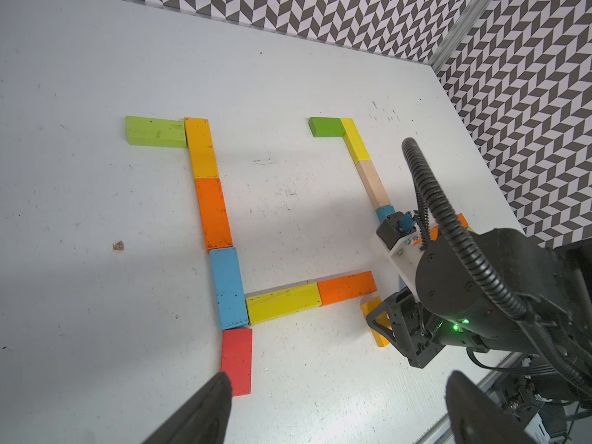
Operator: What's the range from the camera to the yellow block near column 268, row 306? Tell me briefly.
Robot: 29 cm from the camera.
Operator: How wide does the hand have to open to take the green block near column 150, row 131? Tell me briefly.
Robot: The green block near column 150, row 131: about 3 cm.
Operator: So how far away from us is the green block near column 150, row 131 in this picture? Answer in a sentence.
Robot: Its depth is about 31 cm.
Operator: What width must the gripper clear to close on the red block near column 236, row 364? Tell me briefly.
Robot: Something like 3 cm.
